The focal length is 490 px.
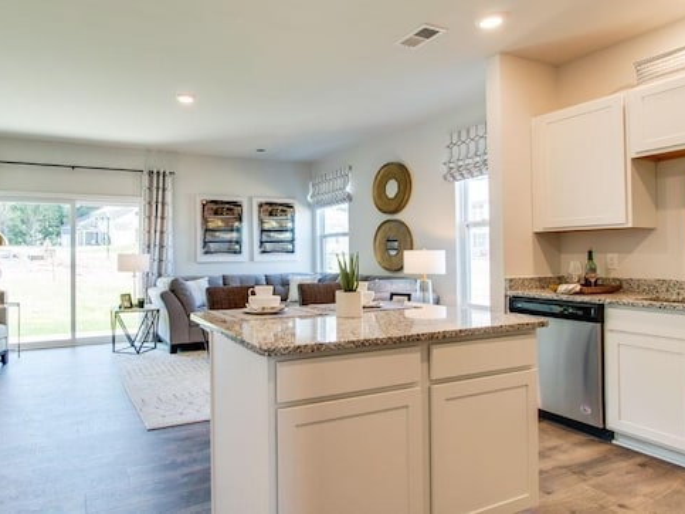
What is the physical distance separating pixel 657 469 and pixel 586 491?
1.97 ft

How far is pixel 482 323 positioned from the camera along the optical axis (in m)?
2.05

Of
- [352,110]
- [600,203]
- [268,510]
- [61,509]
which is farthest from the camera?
[352,110]

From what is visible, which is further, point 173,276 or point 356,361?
point 173,276

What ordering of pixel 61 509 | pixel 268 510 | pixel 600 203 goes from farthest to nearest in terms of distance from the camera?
pixel 600 203 > pixel 61 509 > pixel 268 510

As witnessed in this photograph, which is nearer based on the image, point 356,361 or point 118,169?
point 356,361

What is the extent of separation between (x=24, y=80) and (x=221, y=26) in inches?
80.7

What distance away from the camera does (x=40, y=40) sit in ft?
10.5

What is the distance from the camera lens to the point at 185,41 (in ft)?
10.8

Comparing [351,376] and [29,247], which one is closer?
[351,376]

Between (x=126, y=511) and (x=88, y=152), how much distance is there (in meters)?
5.43

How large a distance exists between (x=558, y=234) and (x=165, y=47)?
3253 mm

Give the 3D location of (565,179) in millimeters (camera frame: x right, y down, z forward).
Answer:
(1565, -546, 3566)

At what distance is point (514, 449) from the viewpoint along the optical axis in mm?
2086

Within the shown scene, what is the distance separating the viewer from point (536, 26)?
3205mm

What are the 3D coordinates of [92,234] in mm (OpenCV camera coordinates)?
(-3366, -297, 6417)

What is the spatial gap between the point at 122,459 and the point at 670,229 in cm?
370

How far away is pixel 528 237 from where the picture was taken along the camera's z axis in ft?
12.4

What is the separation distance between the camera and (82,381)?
449 cm

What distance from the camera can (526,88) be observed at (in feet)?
12.4

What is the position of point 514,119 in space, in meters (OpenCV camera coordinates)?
(1.27, -1.02, 3.72)

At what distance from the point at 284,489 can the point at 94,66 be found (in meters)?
3.49

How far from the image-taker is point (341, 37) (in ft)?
10.8
